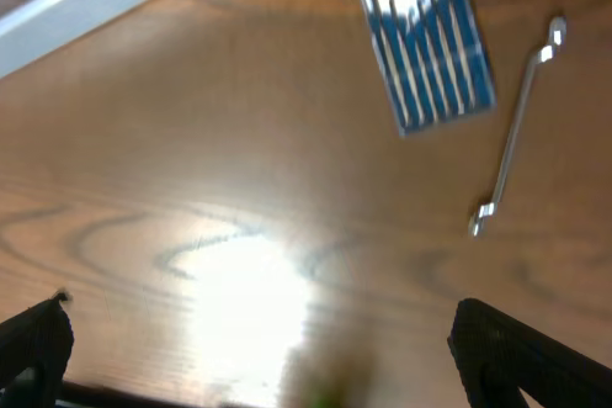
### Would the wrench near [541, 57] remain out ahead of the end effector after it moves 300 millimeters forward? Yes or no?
No

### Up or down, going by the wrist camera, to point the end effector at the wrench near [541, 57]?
Up

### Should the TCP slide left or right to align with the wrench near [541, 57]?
Right

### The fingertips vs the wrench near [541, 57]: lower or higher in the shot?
Lower

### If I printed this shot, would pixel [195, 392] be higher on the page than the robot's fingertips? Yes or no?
No

